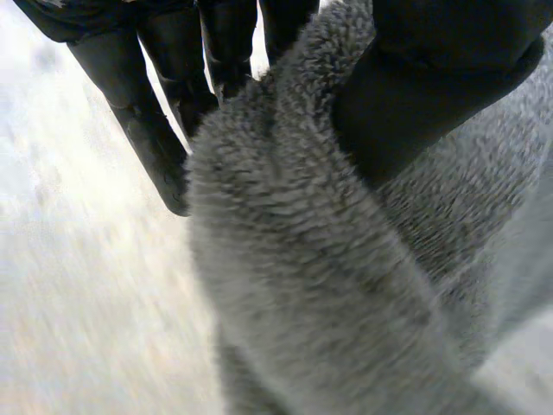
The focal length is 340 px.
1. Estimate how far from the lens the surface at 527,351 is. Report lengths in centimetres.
51.5 centimeters
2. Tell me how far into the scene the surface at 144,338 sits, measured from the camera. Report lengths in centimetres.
44.9 centimeters
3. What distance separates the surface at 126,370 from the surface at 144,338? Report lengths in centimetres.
4.2 centimeters
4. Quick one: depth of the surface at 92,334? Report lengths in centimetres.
44.3 centimeters
